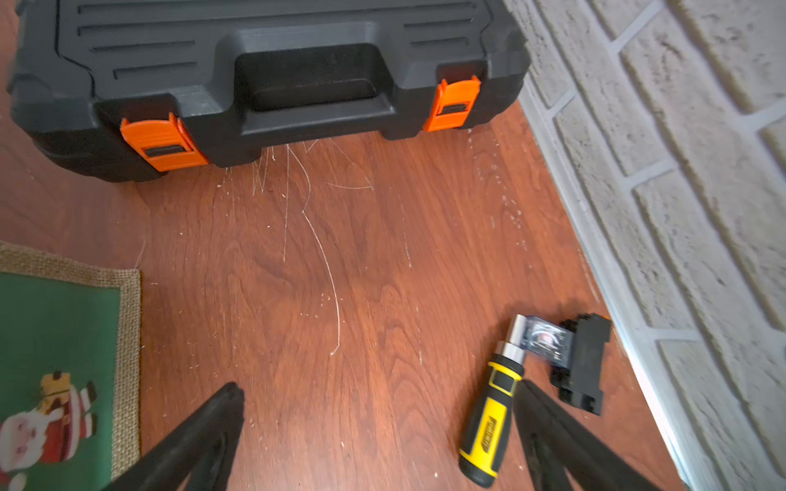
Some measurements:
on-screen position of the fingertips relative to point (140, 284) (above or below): below
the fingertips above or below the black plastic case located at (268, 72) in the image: below
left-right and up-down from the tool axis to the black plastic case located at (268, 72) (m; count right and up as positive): [-0.086, 0.102]
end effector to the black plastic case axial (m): 0.169
